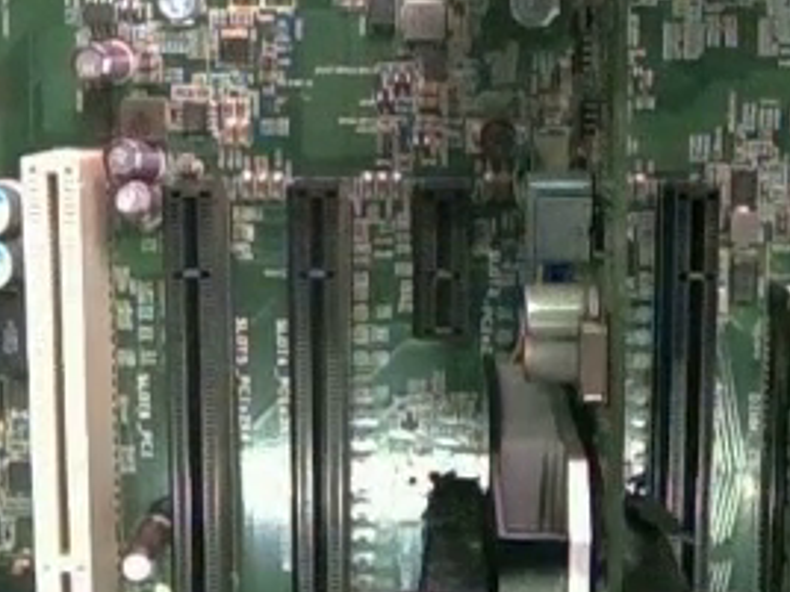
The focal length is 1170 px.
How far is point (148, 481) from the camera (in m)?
0.199
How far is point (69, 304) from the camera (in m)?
0.186
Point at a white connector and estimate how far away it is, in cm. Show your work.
Pixel: (66, 204)
Opposite edges: (31, 414), (114, 411)
Span in the image = √((114 - 31)² + (414 - 411)²) = 83 px
Real span ≈ 1.3 cm
Depth = focal length · real span / span in the image = 1170 · 1.3 / 83 = 18.3 cm
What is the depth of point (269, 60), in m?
0.193
